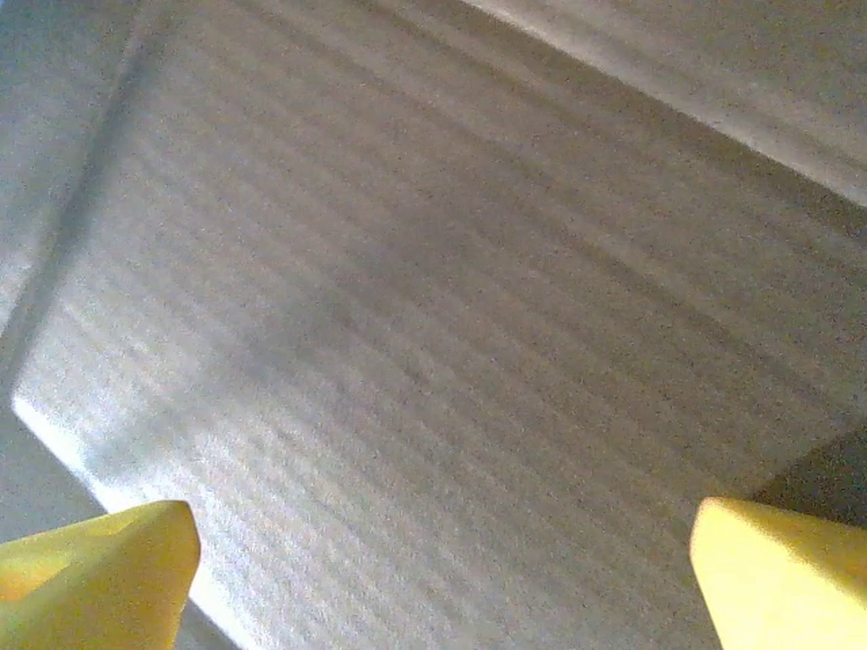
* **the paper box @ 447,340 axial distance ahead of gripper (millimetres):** 31
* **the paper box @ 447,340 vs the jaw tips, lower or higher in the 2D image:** higher
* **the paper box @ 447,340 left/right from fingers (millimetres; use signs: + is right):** 1
